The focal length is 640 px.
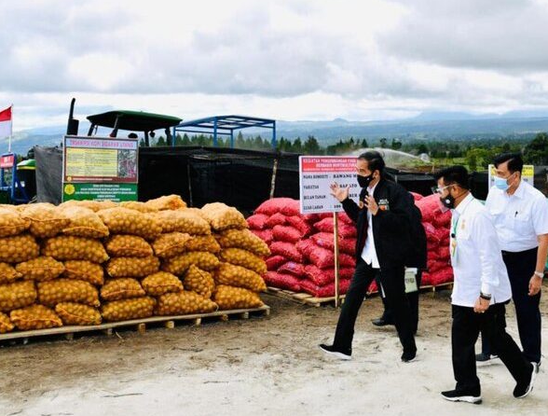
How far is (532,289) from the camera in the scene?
4996 mm

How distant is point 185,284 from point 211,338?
769 mm

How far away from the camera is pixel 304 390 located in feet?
15.9

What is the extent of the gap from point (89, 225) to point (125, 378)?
1786 mm

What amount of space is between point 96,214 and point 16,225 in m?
0.80

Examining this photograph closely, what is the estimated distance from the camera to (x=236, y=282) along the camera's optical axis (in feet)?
23.7

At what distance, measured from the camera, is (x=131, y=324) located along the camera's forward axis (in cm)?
644

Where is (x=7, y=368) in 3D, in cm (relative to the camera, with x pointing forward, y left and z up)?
(531, 221, -134)

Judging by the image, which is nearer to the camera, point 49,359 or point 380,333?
point 49,359

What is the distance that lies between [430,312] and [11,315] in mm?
4744

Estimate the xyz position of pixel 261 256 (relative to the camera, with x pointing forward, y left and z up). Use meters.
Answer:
(7.61, 0.15, -0.57)

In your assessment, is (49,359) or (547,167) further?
(547,167)

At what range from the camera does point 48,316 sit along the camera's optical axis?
6064 millimetres

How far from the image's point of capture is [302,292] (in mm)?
8399

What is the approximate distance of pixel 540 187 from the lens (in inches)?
604

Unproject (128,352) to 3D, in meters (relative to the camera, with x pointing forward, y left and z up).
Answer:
(5.82, 1.33, -1.31)

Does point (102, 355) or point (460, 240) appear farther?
point (102, 355)

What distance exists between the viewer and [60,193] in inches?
444

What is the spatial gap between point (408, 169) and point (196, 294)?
1280 centimetres

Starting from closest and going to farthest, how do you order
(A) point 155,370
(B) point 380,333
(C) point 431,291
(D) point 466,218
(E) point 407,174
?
(D) point 466,218 < (A) point 155,370 < (B) point 380,333 < (C) point 431,291 < (E) point 407,174

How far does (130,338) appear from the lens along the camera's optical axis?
6.27m

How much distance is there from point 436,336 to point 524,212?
78.8 inches

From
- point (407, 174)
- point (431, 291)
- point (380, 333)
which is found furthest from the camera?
point (407, 174)
